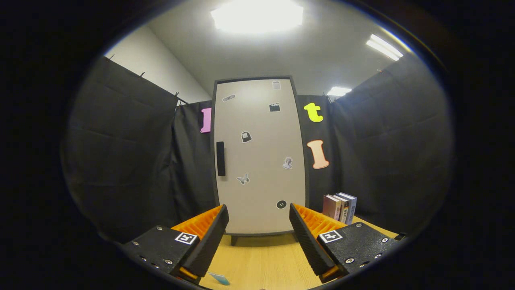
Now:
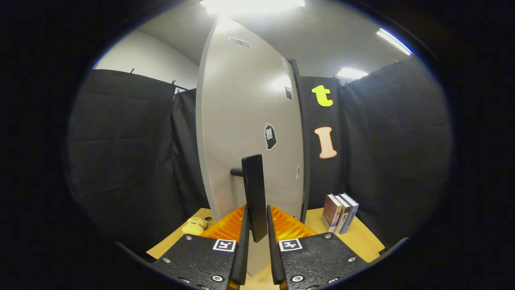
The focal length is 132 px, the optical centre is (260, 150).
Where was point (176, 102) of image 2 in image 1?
[178, 114]
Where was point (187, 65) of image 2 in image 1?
[190, 80]
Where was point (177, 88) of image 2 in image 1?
[179, 100]
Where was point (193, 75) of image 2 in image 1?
[194, 91]
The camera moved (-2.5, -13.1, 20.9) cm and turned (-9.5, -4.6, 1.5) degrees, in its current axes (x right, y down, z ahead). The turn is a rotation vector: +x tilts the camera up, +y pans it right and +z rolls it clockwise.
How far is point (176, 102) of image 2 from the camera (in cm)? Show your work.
In image 1: (178, 114)
Lens distortion: too large to triangulate
Depth by eye ≈ 112.6 cm
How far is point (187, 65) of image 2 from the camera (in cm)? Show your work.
In image 1: (190, 80)
Lens distortion: too large to triangulate
Depth by eye ≈ 153.8 cm
